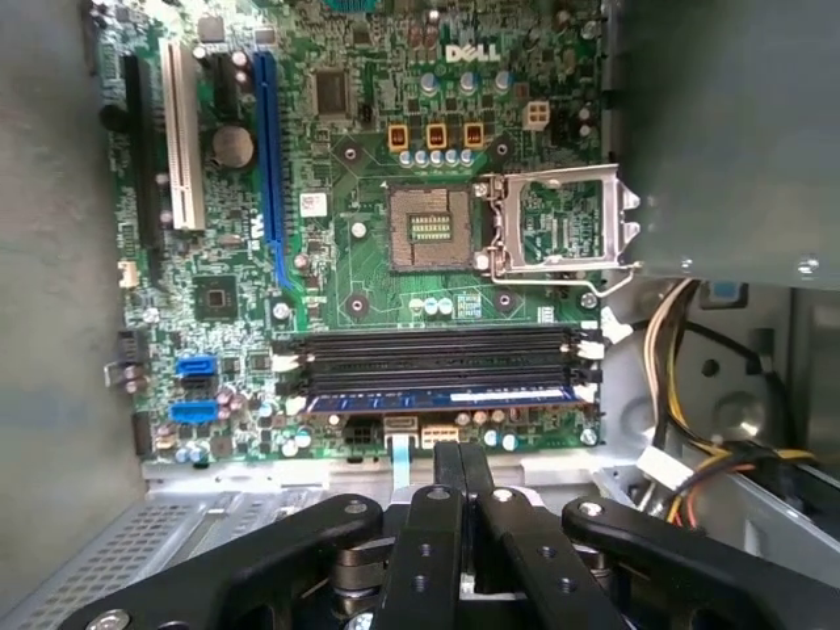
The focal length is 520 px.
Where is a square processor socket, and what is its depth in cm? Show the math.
Pixel: (429, 217)
Edges: (429, 188), (431, 269)
Span in the image = sqrt((431 - 429)^2 + (269 - 188)^2) = 81 px
Actual span: about 4.0 cm
Depth = focal length * actual span / span in the image = 520 * 4.0 / 81 = 25.7 cm
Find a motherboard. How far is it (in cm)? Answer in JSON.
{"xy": [355, 180], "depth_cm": 25.6}
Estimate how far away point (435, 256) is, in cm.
26.0
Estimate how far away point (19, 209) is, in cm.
20.1
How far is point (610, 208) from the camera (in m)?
0.237
